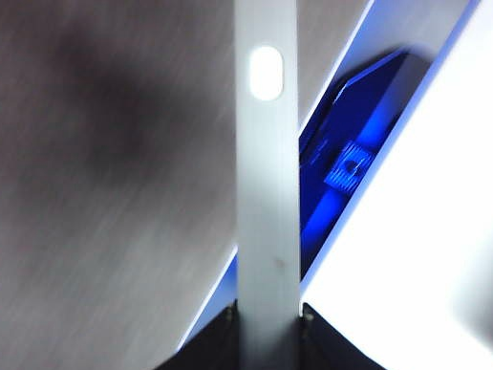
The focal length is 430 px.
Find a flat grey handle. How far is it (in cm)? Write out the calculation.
Position in the image: (267, 191)
Opposite edges: (238, 229), (299, 229)
Apparent size = 299 - 238 = 61 px
Real size: about 1.6 cm
Depth = focal length * real size / apparent size = 430 * 1.6 / 61 = 11.3 cm
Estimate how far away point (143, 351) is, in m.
0.26
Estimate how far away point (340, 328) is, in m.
0.26
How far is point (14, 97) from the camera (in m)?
0.24
